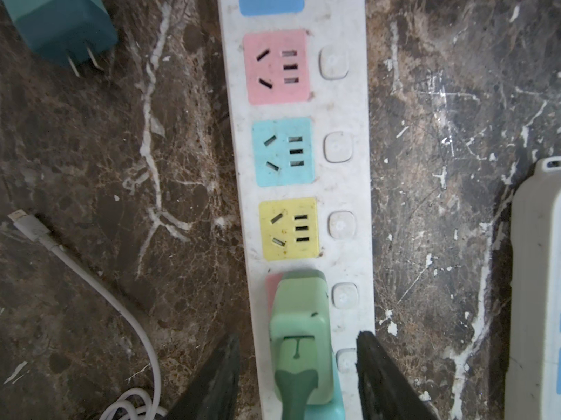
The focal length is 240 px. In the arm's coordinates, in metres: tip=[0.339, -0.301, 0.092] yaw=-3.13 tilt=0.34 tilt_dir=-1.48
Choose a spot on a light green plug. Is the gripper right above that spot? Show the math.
Light green plug: pixel (300, 338)
Where the gripper would land: (297, 341)
Error right in the picture ≈ 0.001 m
Error up in the picture ≈ -0.002 m
Picture right, in the arm's axes = (cos(yaw), sin(yaw)) = (cos(-3.13), sin(-3.13)) = (-1.000, -0.012)
Picture up, in the arm's axes = (-sin(yaw), cos(yaw)) = (0.012, -1.000)
Move = error right × picture right + error up × picture up = 0.001 × (-1.000, -0.012) + (-0.002) × (0.012, -1.000) = (-0.001, 0.002) m
Goal = tip + move = (0.339, -0.301) + (-0.001, 0.002) = (0.338, -0.299) m
Length of the move = √((-0.001)² + 0.002²) = 0.002 m
Lined up (within 0.02 m)? 0.002 < 0.02, so yes
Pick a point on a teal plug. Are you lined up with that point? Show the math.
Teal plug: pixel (65, 29)
Where the gripper would land: (297, 341)
Error right in the picture ≈ -0.129 m
Error up in the picture ≈ 0.141 m
Picture right, in the arm's axes = (cos(yaw), sin(yaw)) = (cos(-3.13), sin(-3.13)) = (-1.000, -0.012)
Picture up, in the arm's axes = (-sin(yaw), cos(yaw)) = (0.012, -1.000)
Move = error right × picture right + error up × picture up = -0.129 × (-1.000, -0.012) + 0.141 × (0.012, -1.000) = (0.131, -0.139) m
Goal = tip + move = (0.339, -0.301) + (0.131, -0.139) = (0.470, -0.440) m
Length of the move = √(0.131² + (-0.139)²) = 0.191 m
Lined up (within 0.02 m)? 0.191 ≥ 0.02, so no
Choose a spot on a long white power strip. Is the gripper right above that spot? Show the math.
Long white power strip: pixel (351, 109)
Where the gripper would land: (297, 341)
Error right in the picture ≈ 0.030 m
Error up in the picture ≈ 0.098 m
Picture right, in the arm's axes = (cos(yaw), sin(yaw)) = (cos(-3.13), sin(-3.13)) = (-1.000, -0.012)
Picture up, in the arm's axes = (-sin(yaw), cos(yaw)) = (0.012, -1.000)
Move = error right × picture right + error up × picture up = 0.030 × (-1.000, -0.012) + 0.098 × (0.012, -1.000) = (-0.029, -0.098) m
Goal = tip + move = (0.339, -0.301) + (-0.029, -0.098) = (0.310, -0.399) m
Length of the move = √((-0.029)² + (-0.098)²) = 0.102 m
Lined up (within 0.02 m)? 0.102 ≥ 0.02, so no
